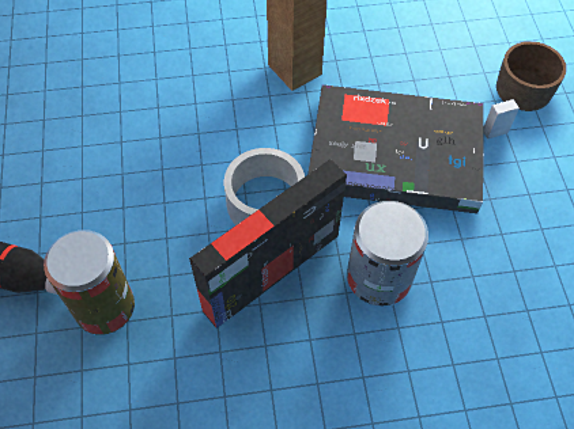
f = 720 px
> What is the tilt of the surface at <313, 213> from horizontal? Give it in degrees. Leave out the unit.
90
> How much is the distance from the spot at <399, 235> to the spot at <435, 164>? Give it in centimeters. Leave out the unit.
17
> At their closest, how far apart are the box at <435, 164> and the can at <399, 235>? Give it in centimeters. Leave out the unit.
6
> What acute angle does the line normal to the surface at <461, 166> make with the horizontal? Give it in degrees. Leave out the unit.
90
